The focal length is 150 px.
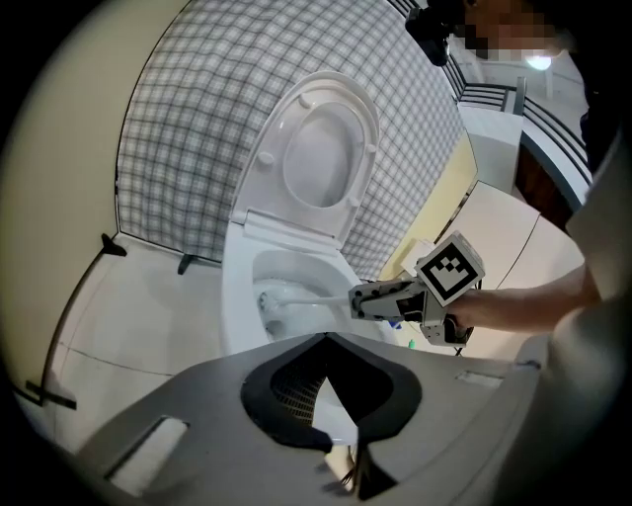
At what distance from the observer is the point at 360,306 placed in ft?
0.83

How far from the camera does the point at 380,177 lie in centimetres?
78.0

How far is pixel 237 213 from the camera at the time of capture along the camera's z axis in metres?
0.35

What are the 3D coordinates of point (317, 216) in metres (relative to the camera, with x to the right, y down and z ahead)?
(-0.002, -0.116, 0.457)

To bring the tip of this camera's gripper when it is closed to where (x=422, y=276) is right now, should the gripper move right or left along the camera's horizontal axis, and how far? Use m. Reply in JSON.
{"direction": "right", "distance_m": 0.121}

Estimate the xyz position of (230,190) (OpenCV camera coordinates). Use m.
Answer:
(-0.377, -0.276, 0.564)

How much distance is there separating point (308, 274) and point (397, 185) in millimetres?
844

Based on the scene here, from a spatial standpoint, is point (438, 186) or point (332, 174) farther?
point (438, 186)

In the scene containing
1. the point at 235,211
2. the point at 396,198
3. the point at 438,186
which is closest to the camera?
the point at 235,211

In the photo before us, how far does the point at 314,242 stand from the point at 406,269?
1144mm

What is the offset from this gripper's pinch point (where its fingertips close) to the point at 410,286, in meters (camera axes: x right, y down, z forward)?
(0.133, -0.004, 0.095)

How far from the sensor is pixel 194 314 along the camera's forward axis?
480 millimetres

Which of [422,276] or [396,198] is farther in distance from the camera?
[396,198]

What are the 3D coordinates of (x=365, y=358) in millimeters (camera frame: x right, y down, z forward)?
(23, 51, 62)

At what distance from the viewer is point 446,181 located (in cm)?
101.2

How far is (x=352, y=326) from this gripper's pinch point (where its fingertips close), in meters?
0.30

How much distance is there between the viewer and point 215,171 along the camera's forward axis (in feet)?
1.65

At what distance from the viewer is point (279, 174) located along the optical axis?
1.144ft

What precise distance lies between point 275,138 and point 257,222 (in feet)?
0.70

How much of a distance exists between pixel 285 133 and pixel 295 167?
0.361 ft

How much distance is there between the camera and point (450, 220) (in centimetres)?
145.3

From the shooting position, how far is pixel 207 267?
27.19 inches

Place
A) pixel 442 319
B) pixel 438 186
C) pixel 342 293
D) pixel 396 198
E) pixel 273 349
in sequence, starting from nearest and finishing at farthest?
pixel 273 349 → pixel 442 319 → pixel 342 293 → pixel 396 198 → pixel 438 186

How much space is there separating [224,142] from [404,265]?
1526 millimetres

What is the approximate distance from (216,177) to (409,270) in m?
1.50

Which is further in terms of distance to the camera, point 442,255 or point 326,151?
point 326,151

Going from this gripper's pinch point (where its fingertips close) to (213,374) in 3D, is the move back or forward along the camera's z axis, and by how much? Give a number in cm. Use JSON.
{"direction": "back", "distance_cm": 6.2}
